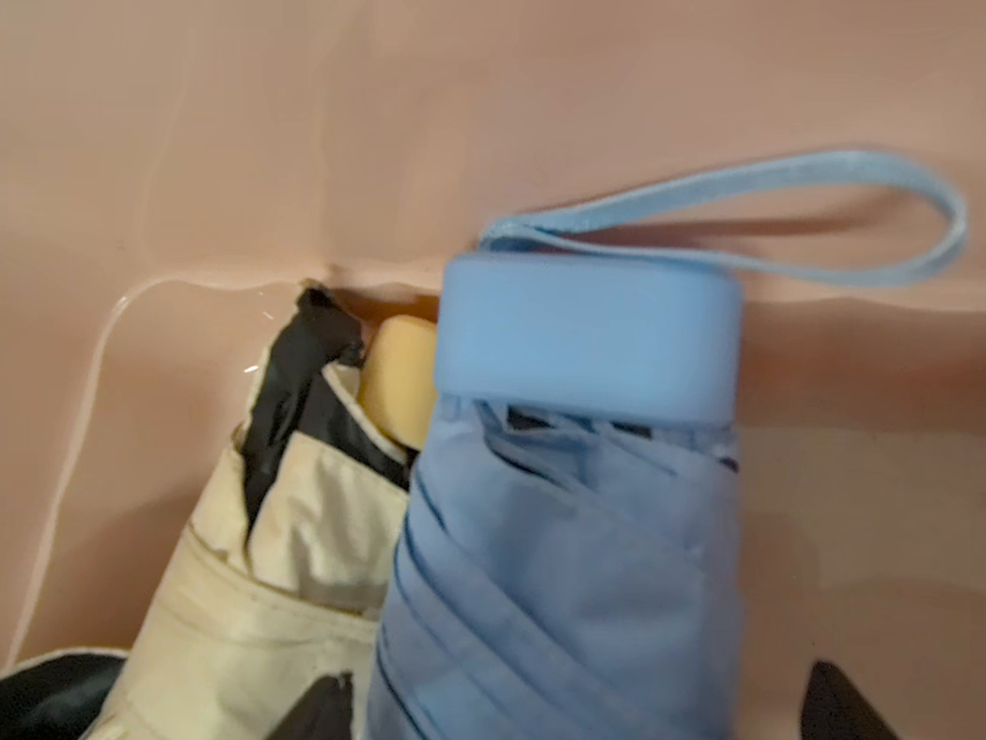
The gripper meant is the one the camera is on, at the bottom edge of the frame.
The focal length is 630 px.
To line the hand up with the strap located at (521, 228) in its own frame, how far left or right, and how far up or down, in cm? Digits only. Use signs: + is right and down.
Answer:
[-0.9, -5.6]
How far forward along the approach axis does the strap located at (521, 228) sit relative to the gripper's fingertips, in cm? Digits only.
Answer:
5.0
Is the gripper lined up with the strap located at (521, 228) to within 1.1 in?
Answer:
No.
